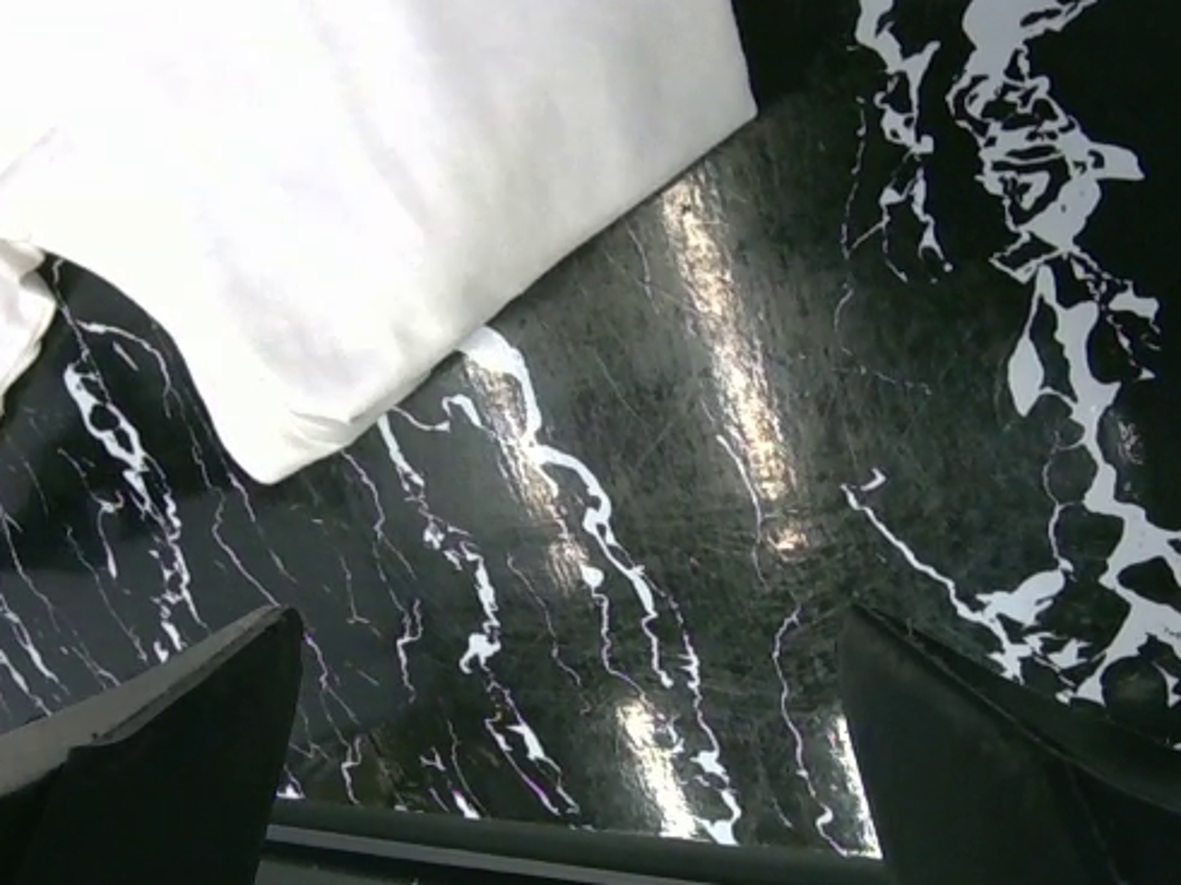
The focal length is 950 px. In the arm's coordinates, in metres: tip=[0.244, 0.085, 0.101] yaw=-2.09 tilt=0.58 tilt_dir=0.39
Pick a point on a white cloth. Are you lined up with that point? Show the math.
White cloth: at (282, 157)
Spot straight below the gripper: (751, 410)
Gap right in the image ≈ -0.099 m
Gap up in the image ≈ 0.054 m
Image right, in the arm's axes = (cos(yaw), sin(yaw)) = (cos(-2.09), sin(-2.09)) = (-0.496, -0.868)
Image up, in the arm's axes = (-sin(yaw), cos(yaw)) = (0.868, -0.496)
Move = gap right · image right + gap up · image up = -0.099 · (-0.496, -0.868) + 0.054 · (0.868, -0.496) = (0.096, 0.059) m
Goal = tip + move = (0.244, 0.085) + (0.096, 0.059) = (0.340, 0.144) m
Distance to move = √(0.096² + 0.059²) = 0.113 m
Lined up (within 0.02 m)? 0.113 ≥ 0.02, so no
